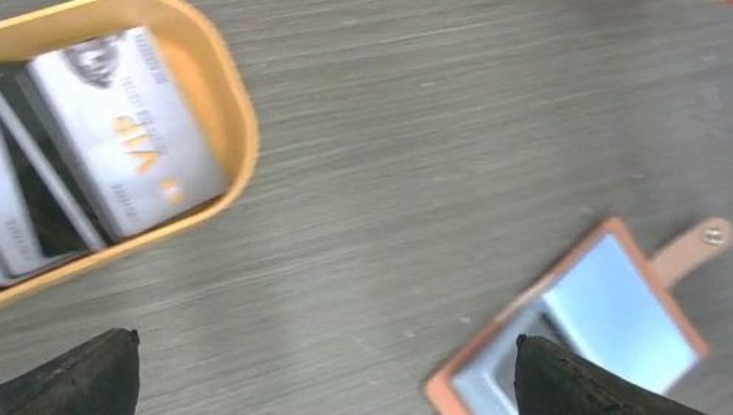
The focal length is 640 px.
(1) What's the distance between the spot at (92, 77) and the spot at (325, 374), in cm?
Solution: 17.7 cm
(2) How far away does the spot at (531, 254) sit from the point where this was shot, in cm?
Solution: 36.9 cm
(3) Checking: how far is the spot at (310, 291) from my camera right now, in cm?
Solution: 32.1 cm
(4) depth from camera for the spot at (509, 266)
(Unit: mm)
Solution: 364 mm
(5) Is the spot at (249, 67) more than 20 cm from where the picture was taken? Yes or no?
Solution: yes
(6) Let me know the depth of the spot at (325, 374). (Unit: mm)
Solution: 317 mm
